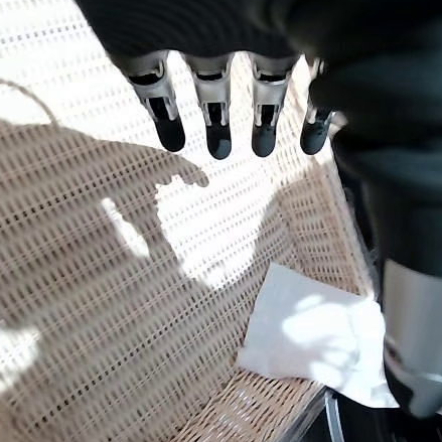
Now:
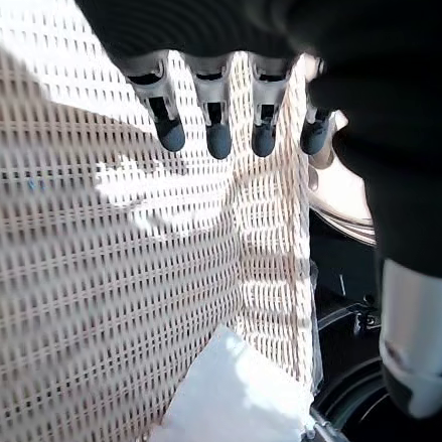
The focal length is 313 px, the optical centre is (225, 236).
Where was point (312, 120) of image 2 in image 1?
on the gripper
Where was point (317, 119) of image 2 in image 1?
on the gripper
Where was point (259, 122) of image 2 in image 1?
on the gripper
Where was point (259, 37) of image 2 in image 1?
on the gripper
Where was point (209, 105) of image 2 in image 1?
on the gripper
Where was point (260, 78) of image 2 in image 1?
on the gripper
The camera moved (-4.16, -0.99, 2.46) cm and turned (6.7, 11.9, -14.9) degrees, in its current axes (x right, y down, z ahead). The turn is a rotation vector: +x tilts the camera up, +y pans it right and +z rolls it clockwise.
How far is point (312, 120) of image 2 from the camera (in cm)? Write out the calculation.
Same point in image 1: it moves with the camera, so can't triangulate
Estimated depth ~ 15.1 cm
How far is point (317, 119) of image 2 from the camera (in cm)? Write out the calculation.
Same point in image 1: it moves with the camera, so can't triangulate
Estimated depth ~ 14.8 cm
